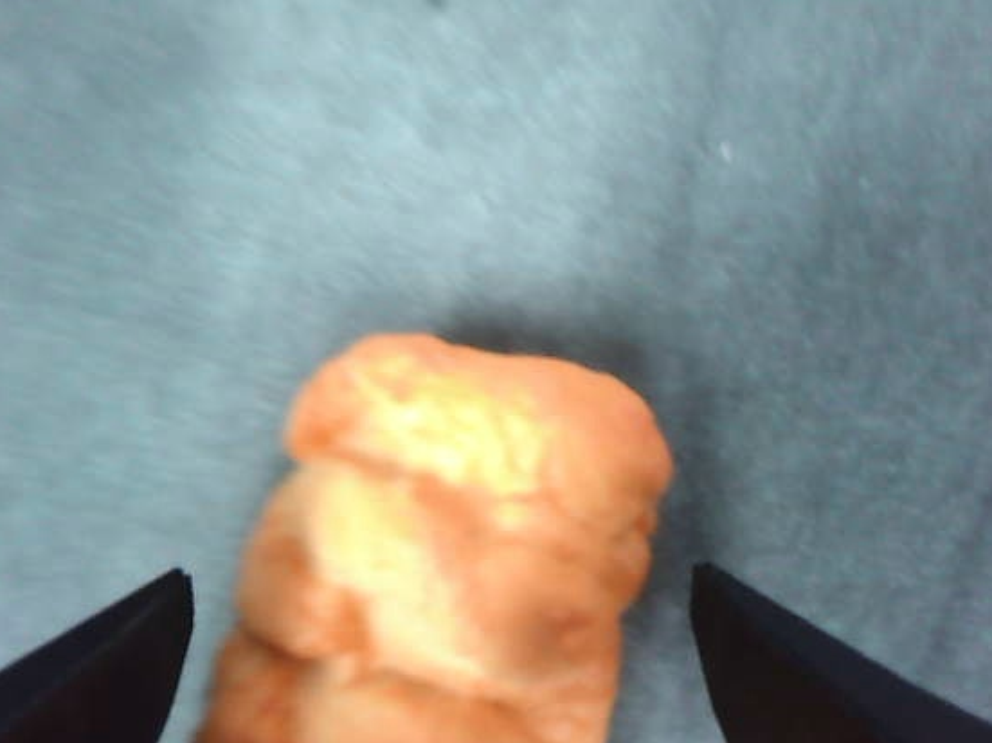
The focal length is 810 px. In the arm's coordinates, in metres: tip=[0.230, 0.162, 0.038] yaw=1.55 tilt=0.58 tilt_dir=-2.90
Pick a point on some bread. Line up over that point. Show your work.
Bread: pixel (445, 601)
Where the gripper would land: (447, 593)
Offset right in the picture ≈ 0.003 m
Offset up in the picture ≈ 0.000 m
Picture right, in the arm's axes = (cos(yaw), sin(yaw)) = (cos(1.55), sin(1.55)) = (0.021, 1.000)
Picture up, in the arm's axes = (-sin(yaw), cos(yaw)) = (-1.000, 0.021)
Move = offset right × picture right + offset up × picture up = 0.003 × (0.021, 1.000) + 0.000 × (-1.000, 0.021) = (0.000, 0.003) m
Goal = tip + move = (0.230, 0.162) + (0.000, 0.003) = (0.230, 0.165) m
Distance to move = √(0.000² + 0.003²) = 0.003 m
Lined up before moving (within 0.02 m)? 0.003 < 0.02, so yes
